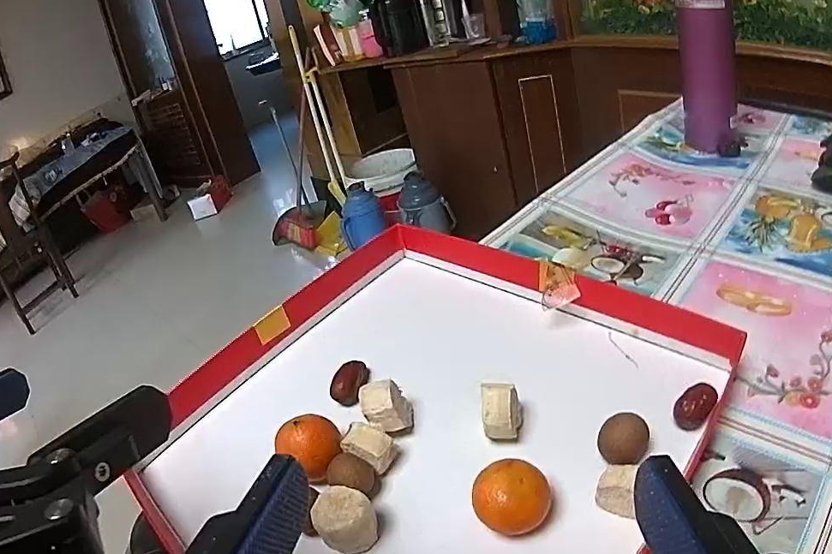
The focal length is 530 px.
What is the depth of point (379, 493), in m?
0.239
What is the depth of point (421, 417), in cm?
27.4
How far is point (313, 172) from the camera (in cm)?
225.4
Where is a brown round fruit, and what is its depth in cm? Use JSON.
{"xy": [622, 443], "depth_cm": 22.4}
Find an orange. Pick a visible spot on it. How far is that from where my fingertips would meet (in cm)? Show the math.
Where the fingertips would meet: pixel (475, 466), depth: about 12.9 cm
Orange: pixel (512, 497), depth: about 20.0 cm
Ahead = object depth - fingertip depth = 20.0 - 12.9 = 7.1 cm
Right of the fingertips: about 1.5 cm
Down from the fingertips: about 3.3 cm
Total distance = sqrt(ahead^2 + right^2 + down^2) = sqrt(7.1^2 + 1.5^2 + 3.3^2) = 8.0 cm
